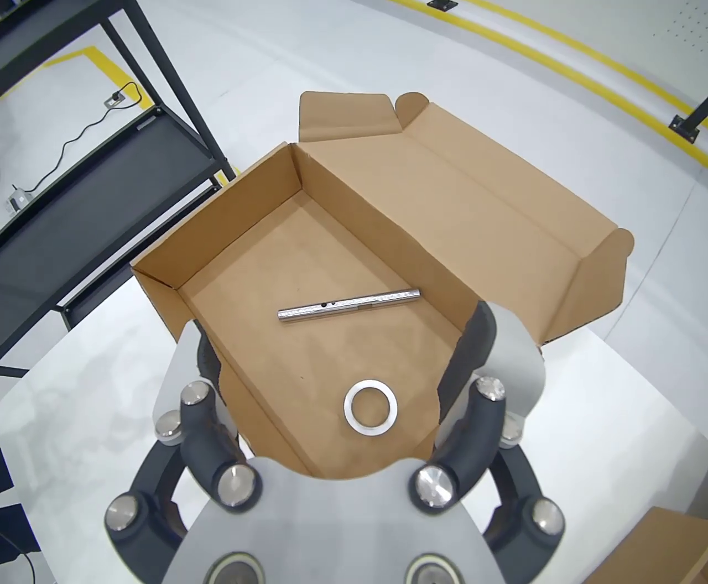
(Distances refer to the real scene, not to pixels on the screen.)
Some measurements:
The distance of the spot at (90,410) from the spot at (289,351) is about 9.1 in.
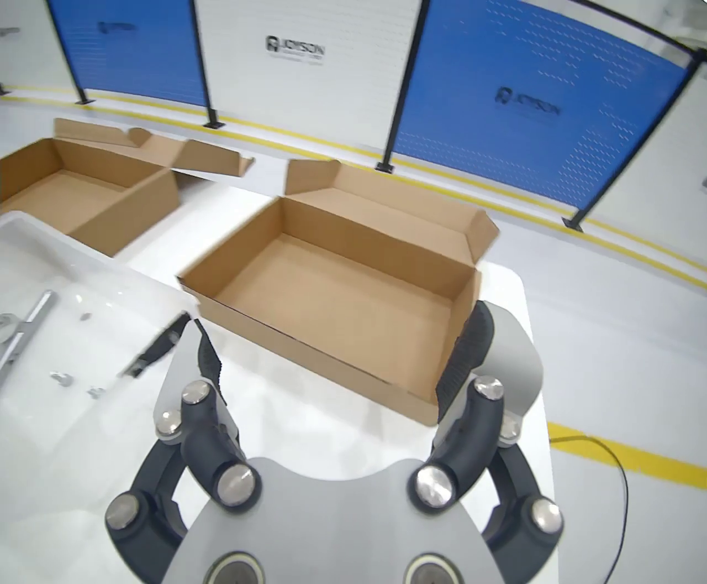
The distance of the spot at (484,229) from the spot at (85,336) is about 22.7 in.
